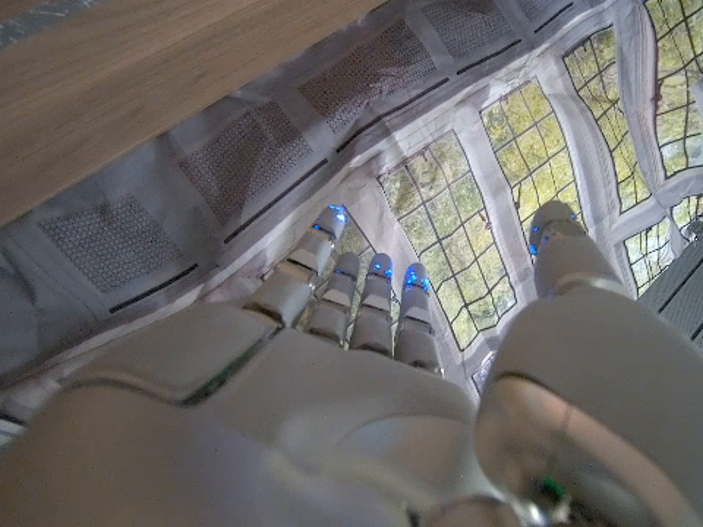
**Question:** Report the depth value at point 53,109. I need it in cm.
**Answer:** Point 53,109 sits about 33.5 cm away.

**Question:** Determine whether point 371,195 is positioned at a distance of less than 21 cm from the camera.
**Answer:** no

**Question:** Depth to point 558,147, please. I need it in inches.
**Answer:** Looks like 23.0 in.

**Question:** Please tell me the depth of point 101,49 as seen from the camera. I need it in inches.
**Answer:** The depth is 11.9 in.

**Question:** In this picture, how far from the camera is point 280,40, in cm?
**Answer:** I'd say 45.8 cm.

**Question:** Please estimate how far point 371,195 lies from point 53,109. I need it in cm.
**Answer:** Best guess: 33.1 cm.

